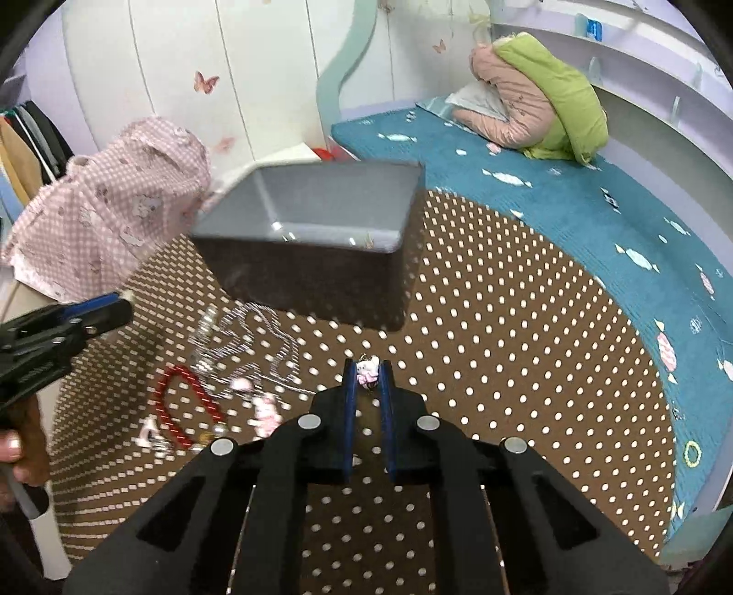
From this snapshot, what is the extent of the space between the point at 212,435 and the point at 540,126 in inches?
48.86

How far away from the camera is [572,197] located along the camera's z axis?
2.343 ft

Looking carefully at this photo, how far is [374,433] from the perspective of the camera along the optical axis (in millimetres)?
138

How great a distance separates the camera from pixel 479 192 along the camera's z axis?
0.754m

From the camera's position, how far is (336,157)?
125.0 cm

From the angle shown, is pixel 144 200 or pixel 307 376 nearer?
pixel 307 376

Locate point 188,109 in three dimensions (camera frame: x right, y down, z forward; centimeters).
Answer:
(-81.7, -86.6, 88.6)

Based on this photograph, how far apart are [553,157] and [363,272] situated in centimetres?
121.9

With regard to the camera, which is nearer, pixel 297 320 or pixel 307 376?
pixel 307 376

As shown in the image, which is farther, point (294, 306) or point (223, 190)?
point (223, 190)

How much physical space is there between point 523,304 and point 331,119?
55.57 inches

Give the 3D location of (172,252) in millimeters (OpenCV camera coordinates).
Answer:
(-223, -52, 268)

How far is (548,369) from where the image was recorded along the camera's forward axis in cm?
14.3

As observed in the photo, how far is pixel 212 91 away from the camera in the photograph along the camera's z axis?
34.79 inches

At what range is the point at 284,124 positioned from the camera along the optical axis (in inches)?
45.76

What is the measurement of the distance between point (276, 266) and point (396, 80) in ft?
5.069

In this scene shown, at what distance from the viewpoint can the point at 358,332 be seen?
179 mm
